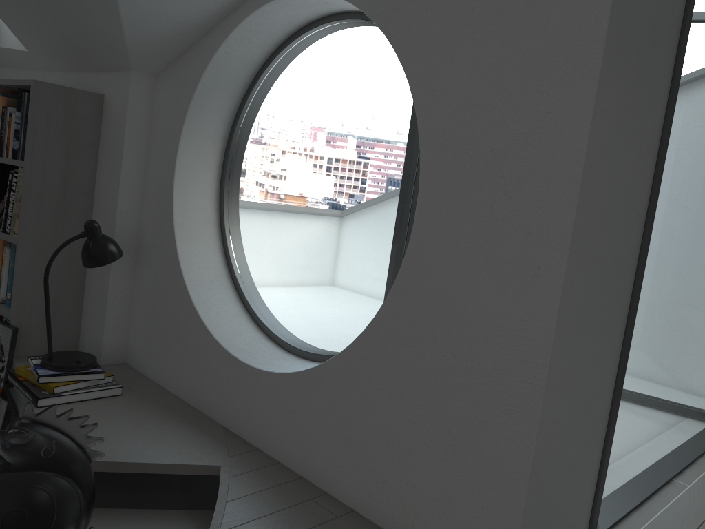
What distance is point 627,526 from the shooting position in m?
2.20

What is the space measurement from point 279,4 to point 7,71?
6.75ft

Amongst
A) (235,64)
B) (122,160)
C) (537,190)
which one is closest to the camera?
(537,190)

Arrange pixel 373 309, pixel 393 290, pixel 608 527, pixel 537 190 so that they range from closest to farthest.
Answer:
pixel 537 190 → pixel 393 290 → pixel 608 527 → pixel 373 309

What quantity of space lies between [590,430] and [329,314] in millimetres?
19327

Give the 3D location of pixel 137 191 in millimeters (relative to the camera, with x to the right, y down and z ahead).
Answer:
(-1085, -277, 3078)

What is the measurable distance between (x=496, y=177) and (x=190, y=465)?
1475mm

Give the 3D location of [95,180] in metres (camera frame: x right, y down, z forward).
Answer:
(-1.34, -0.35, 3.19)

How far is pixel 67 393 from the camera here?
257cm

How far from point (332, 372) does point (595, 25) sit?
4.43ft

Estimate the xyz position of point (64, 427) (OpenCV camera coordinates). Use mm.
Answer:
(-774, 487, 1639)

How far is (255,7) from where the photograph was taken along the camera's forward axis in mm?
2503

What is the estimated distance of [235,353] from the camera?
256 cm

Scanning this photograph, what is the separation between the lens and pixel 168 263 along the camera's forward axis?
9.57 feet

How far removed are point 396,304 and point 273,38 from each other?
1.46 metres

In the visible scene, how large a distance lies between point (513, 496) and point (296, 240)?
66.9ft

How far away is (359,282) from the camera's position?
22.3 metres

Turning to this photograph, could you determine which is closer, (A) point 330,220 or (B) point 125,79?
(B) point 125,79

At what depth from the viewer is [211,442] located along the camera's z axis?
2.40 metres

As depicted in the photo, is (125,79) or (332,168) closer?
(125,79)

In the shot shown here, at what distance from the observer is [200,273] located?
289 cm

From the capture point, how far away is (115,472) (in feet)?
7.04

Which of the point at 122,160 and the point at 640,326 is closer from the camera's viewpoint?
the point at 122,160
